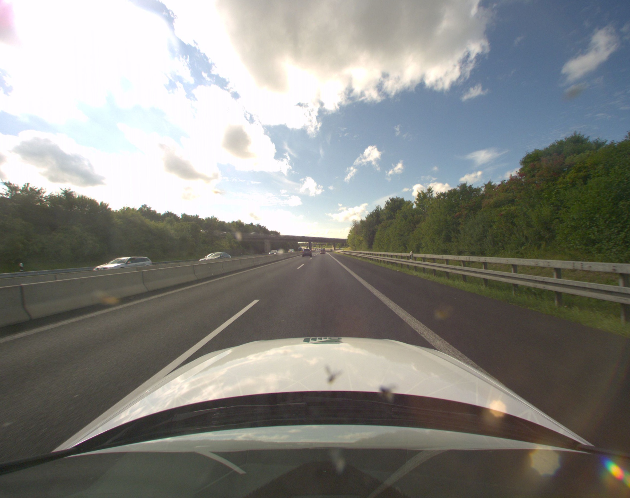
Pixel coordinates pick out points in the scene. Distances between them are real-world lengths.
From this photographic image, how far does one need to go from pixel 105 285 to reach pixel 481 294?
12005 millimetres

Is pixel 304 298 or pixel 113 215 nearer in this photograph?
pixel 304 298

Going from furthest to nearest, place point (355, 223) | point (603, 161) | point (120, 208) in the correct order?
1. point (355, 223)
2. point (120, 208)
3. point (603, 161)

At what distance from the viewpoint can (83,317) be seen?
18.3ft

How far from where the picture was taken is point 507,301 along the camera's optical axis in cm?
664

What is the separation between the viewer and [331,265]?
866 inches

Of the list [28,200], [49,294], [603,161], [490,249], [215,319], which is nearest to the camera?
[215,319]

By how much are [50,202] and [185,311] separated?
1500 inches

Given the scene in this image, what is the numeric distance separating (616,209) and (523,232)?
12.3 ft

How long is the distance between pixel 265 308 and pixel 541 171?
13366 mm

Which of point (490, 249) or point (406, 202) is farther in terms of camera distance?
point (406, 202)

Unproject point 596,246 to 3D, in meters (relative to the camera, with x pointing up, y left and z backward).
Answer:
(0.04, -9.22, -7.85)

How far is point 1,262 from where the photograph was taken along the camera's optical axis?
20371 millimetres

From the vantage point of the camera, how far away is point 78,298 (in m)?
6.50

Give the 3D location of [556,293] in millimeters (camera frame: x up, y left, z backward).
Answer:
(-1154, -6041, -5998)

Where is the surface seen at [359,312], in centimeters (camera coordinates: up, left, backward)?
(-151, -93, -555)

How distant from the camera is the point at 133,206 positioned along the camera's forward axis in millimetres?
43371

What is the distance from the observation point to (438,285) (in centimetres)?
955

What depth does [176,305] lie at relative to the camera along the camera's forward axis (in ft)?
21.7

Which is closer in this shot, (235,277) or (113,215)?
(235,277)

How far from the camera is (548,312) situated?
5.37 metres

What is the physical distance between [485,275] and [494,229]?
20.5 ft

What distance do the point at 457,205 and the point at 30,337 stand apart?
2070cm
